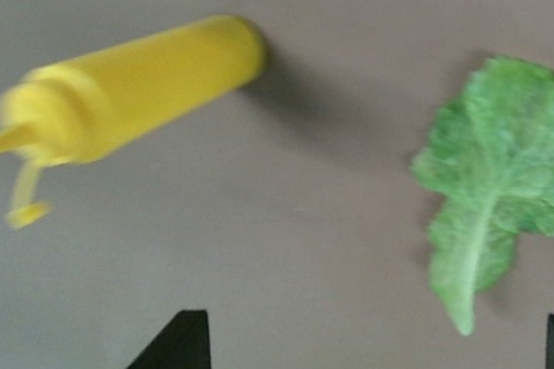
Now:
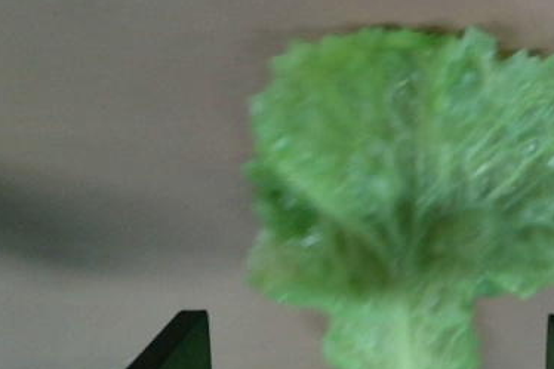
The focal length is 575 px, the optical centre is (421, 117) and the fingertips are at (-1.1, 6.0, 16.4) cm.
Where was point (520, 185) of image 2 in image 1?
out of view
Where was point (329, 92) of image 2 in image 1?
[503, 84]
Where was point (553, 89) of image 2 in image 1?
out of view
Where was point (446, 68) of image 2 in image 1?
out of view
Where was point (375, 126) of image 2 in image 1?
[512, 109]
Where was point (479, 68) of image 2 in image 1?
out of view
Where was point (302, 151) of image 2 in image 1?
[481, 106]
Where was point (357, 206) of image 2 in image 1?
[493, 141]
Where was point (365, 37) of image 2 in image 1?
[525, 66]
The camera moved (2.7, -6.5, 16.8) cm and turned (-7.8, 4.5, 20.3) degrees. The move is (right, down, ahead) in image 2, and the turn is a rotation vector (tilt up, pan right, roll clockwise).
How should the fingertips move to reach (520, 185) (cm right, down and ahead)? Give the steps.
Same point in image 1: out of view, so can't triangulate
Depth by eye ~ 16.0 cm
Right of the camera = (x - centre x) * depth / focal length = (520 - 421) * 16.0 / 575 = 2.8 cm
Down from the camera = (y - centre y) * depth / focal length = (185 - 117) * 16.0 / 575 = 1.9 cm
Offset = (right, down, depth) - fingertips = (2.8, 1.9, 16.0) - (-1.1, 6.0, 16.4) = (3.9, -4.1, -0.4) cm
Between the fingers? no
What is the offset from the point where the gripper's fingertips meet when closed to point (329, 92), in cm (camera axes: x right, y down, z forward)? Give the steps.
Same point in image 1: (503, 84)
Lens distortion: small
Corrected for the turn = (503, 84) rotated by (7.8, -4.5, -20.3) degrees = (429, -13)
Shift in y = -13 - 92 = -105 px
Pixels from centre = -13 - 117 = -130 px
Depth = (focal length * move down - pixels from centre * move ahead) / shift = (575 * (-6.5) - (-130) * 16.8) / (-105) = (-3737.5 - (-2184)) / (-105) = -1553.5 / (-105) = 14.8 cm
Right of the camera = (x - centre x) * depth / focal length = (329 - 421) * 14.8 / 575 = -2.4 cm
Down from the camera = (y - centre y) * depth / focal length = (92 - 117) * 14.8 / 575 = -0.6 cm
Offset = (right, down, depth) - fingertips = (-2.4, -0.6, 14.8) - (-1.1, 6.0, 16.4) = (-1.3, -6.6, -1.6) cm
Between the fingers? no
